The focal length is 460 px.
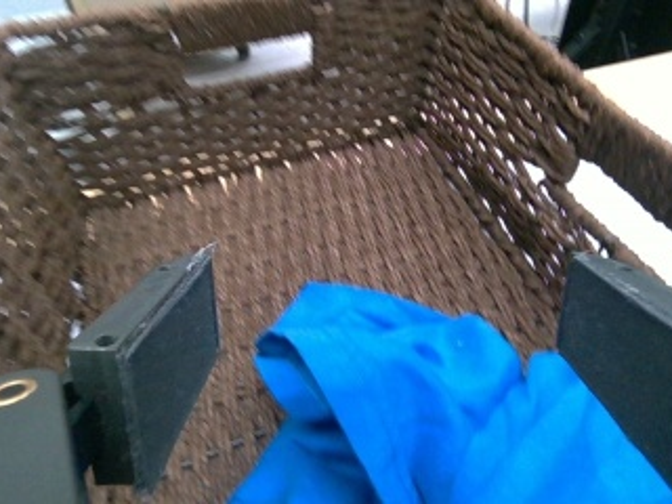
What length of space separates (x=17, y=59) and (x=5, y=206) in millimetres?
91

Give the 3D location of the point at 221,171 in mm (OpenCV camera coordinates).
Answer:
(-80, -56, 319)

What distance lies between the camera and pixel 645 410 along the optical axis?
0.247ft

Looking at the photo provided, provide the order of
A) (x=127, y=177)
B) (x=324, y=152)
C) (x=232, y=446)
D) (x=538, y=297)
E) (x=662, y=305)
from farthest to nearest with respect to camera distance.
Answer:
1. (x=324, y=152)
2. (x=127, y=177)
3. (x=538, y=297)
4. (x=232, y=446)
5. (x=662, y=305)

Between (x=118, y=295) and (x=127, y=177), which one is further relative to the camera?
(x=127, y=177)

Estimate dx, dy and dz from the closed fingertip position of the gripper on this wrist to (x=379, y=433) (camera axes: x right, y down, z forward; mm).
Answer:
(2, 48, 25)

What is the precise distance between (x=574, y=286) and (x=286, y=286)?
18.4cm

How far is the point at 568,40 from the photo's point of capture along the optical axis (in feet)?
4.36

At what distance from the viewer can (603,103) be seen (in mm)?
197

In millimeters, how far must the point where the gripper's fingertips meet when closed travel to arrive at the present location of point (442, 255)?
170

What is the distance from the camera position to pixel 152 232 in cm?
28.8

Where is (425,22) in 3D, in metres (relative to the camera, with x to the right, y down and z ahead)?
(0.058, -0.148, 0.292)

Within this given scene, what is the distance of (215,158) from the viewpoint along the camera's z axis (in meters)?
0.31

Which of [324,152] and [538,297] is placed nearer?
[538,297]

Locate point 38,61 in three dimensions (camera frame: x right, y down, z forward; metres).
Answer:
(-0.152, -0.097, 0.233)

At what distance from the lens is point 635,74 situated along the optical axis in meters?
0.47

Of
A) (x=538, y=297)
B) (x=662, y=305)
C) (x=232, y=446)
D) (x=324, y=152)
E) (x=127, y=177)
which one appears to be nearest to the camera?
(x=662, y=305)

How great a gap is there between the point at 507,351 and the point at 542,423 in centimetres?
4.3

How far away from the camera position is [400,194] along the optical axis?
12.17 inches

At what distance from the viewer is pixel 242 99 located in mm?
289

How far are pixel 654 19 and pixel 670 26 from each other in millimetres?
45

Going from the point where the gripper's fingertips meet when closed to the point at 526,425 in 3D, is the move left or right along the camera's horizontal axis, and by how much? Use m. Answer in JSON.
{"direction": "right", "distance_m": 0.047}

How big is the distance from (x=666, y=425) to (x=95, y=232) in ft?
0.98

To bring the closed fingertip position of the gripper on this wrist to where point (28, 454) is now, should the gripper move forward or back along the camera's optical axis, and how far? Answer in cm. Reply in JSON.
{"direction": "back", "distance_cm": 6.2}

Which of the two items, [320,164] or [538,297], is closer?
[538,297]

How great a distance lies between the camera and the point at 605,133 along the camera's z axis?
19.8 cm

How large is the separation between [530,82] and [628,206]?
13.9 centimetres
